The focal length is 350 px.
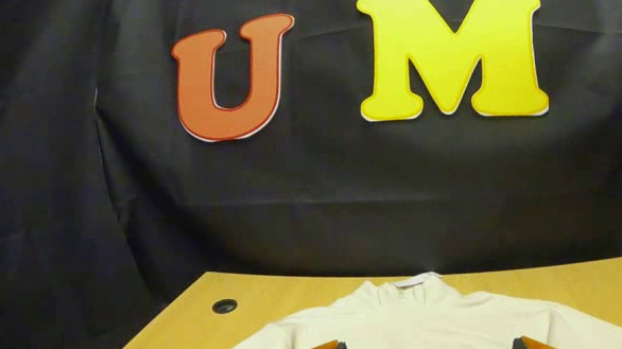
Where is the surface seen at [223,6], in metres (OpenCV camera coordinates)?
(-0.241, -0.428, 0.686)

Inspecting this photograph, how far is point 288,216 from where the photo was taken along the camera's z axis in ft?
2.28

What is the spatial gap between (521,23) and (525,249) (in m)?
0.50

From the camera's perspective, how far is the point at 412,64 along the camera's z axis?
551 mm

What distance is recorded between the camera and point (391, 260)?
2.101 feet

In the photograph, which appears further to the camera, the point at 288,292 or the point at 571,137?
the point at 288,292

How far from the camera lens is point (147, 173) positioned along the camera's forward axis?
782 millimetres

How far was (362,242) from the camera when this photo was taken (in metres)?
0.65

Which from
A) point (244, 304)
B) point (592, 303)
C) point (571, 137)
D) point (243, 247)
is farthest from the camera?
point (243, 247)

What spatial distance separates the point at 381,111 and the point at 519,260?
1.421 ft

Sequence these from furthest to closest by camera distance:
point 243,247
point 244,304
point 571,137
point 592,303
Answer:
point 243,247
point 244,304
point 571,137
point 592,303

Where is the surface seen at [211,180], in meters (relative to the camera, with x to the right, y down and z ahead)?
(-0.225, 0.012, 0.739)

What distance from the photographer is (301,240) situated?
69.5 cm

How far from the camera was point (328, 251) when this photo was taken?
26.82 inches

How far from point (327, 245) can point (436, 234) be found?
0.22 metres

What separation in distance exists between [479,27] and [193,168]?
0.66m

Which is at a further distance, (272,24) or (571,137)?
(272,24)

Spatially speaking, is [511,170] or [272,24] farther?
[272,24]

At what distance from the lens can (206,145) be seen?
73.0cm

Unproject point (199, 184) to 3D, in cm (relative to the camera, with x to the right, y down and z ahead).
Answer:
(-26.1, 1.9, 75.2)

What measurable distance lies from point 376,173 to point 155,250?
2.099 ft

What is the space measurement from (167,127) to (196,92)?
11.6 cm

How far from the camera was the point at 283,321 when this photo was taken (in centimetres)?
52.7
